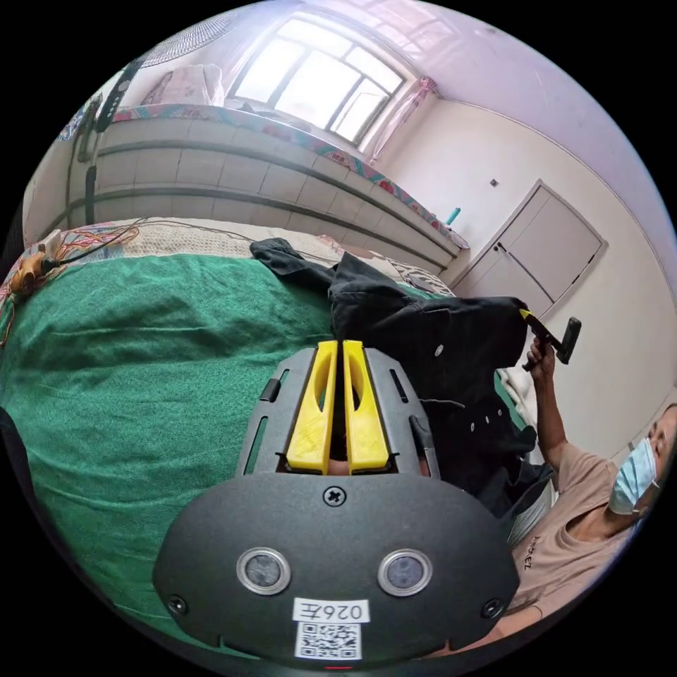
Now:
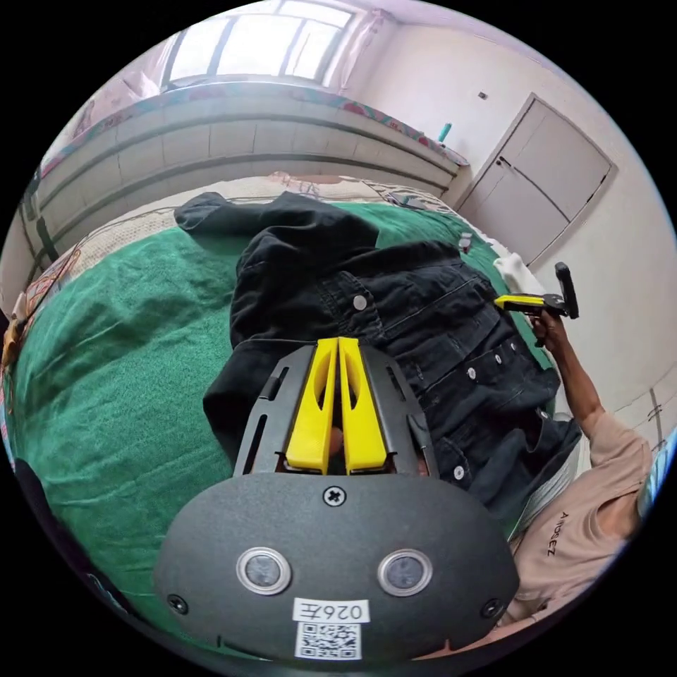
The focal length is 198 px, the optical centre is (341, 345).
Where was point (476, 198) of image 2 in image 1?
[470, 280]
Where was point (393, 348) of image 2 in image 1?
hidden
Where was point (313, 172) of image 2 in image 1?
[339, 235]
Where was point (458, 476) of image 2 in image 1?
hidden
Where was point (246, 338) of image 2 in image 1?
hidden
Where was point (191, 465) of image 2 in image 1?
hidden
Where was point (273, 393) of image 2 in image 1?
on the gripper
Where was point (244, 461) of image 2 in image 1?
on the gripper
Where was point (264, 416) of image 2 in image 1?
on the gripper
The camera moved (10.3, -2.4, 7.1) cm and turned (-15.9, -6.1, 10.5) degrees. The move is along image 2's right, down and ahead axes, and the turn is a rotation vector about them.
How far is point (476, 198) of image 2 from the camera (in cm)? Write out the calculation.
Same point in image 1: (470, 280)
Lens distortion: too large to triangulate
Estimated depth ~ 142.9 cm
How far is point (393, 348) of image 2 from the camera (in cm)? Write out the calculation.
Same point in image 1: hidden, so can't triangulate
Estimated depth ~ 22.3 cm
